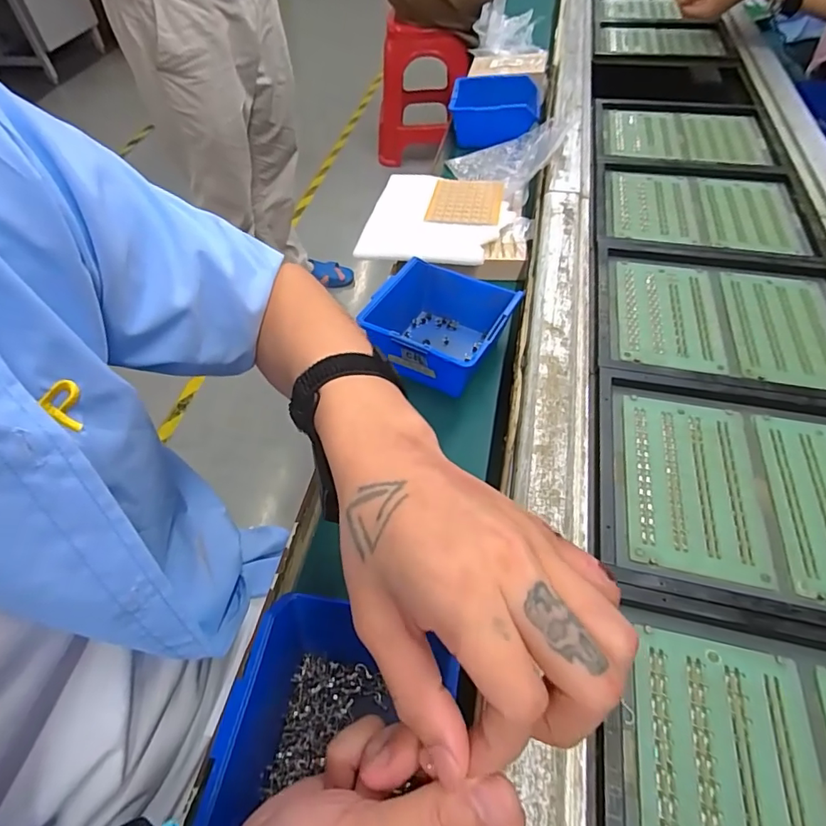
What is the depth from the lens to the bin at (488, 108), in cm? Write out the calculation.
Opposite edges: (448, 109), (540, 109)
True span across the line of sight: about 14.5 cm
Span in pixels = 540 - 448 = 92 px
Focal length: about 500 px
Distance = focal length * true span / span in pixels = 500 * 14.5 / 92 = 78.8 cm
